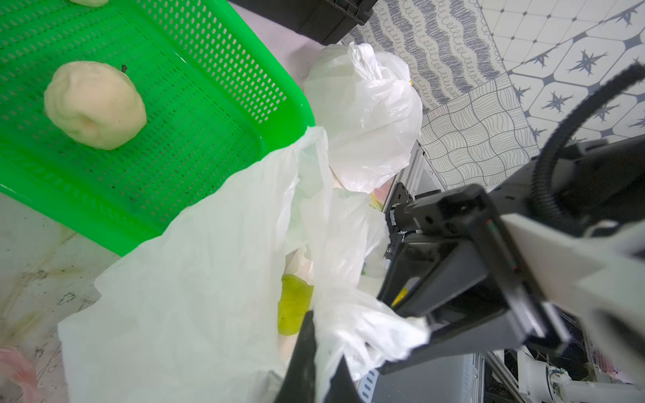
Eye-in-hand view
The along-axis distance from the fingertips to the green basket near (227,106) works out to 301 millimetres.
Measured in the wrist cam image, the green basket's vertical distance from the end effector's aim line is 46 millimetres up.
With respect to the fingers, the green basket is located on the left.
